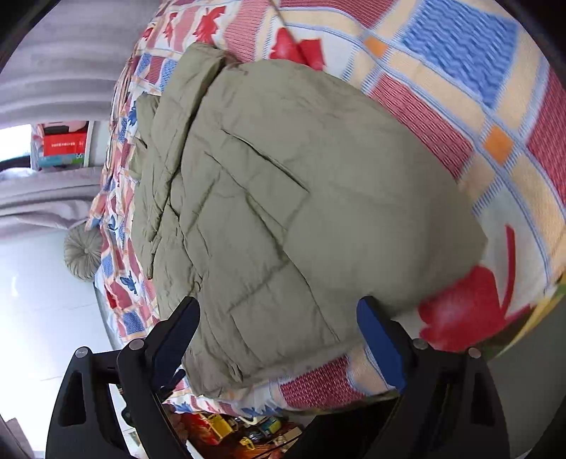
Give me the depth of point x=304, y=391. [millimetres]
174
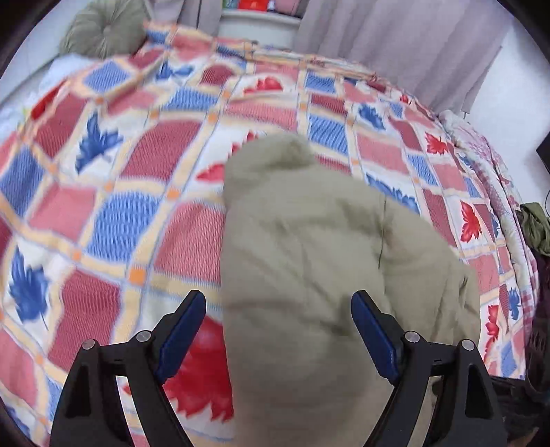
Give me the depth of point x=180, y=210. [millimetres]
250
